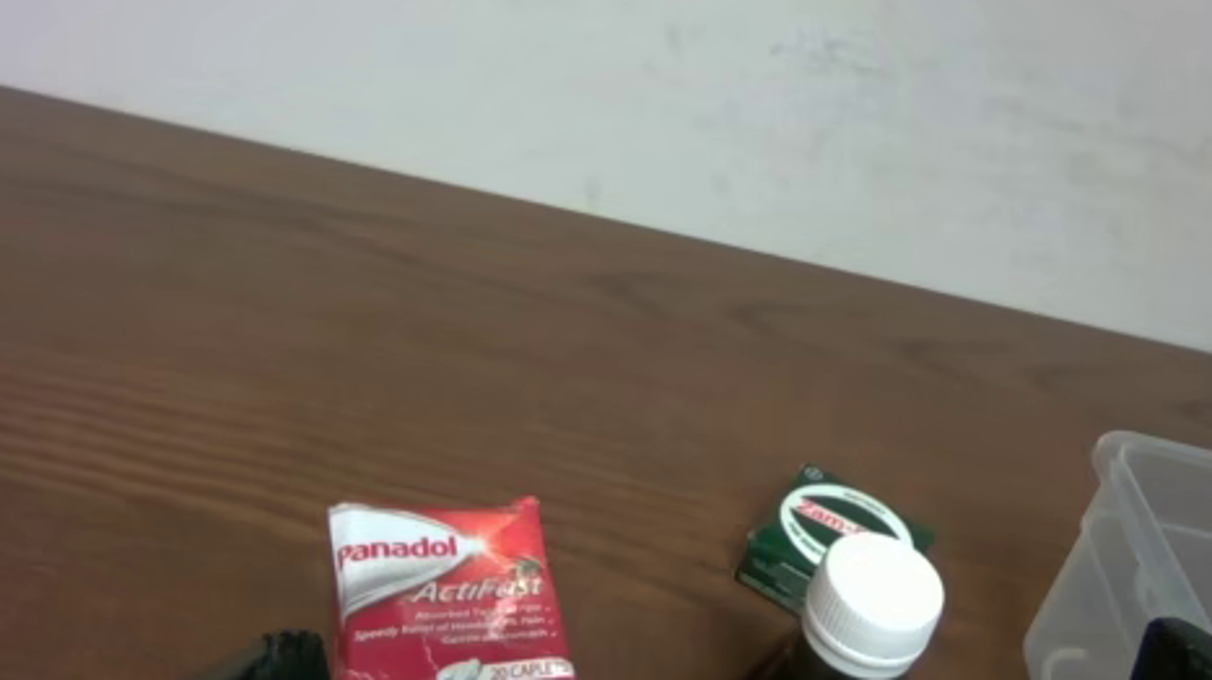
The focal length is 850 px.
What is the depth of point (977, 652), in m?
0.339
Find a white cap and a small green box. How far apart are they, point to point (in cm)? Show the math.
White cap: pixel (875, 587), depth ≈ 19.5 cm
Small green box: pixel (824, 510), depth ≈ 34.8 cm
Difference across the image ≈ 1.1 cm
Depth difference = 34.8 − 19.5 = 15.3 cm
Distance = √(difference across the image² + depth difference²) = √(1.1² + 15.3²) = 15.3 cm
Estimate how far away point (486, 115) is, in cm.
57.0
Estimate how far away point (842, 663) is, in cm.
19.7
